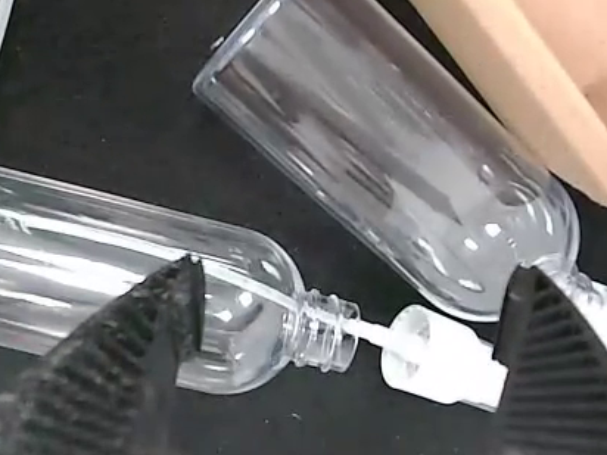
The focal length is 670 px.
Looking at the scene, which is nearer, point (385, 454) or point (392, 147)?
point (392, 147)

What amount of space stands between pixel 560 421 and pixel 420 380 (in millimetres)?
106

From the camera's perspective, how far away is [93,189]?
168 mm

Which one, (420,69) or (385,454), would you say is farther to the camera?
(385,454)

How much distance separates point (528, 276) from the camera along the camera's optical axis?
0.123 meters

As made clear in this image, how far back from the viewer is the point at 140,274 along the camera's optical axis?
0.154 meters

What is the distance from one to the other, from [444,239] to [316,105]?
4.6 centimetres

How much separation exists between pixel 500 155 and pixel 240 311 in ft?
0.233

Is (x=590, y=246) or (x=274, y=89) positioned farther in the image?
(x=590, y=246)

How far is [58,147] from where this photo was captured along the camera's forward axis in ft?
0.579

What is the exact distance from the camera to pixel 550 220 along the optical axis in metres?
0.162

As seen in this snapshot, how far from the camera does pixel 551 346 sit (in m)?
0.106

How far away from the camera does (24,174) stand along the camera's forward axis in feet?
0.550

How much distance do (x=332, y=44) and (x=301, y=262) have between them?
0.071m

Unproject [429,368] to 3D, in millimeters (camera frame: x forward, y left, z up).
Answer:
(195, -36, -40)

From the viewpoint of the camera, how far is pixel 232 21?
16.9 centimetres

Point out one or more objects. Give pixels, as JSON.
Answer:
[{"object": "cardboard box", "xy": [529, 11]}]

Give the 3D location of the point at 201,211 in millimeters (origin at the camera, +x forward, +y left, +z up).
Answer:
(185, 29, 4)
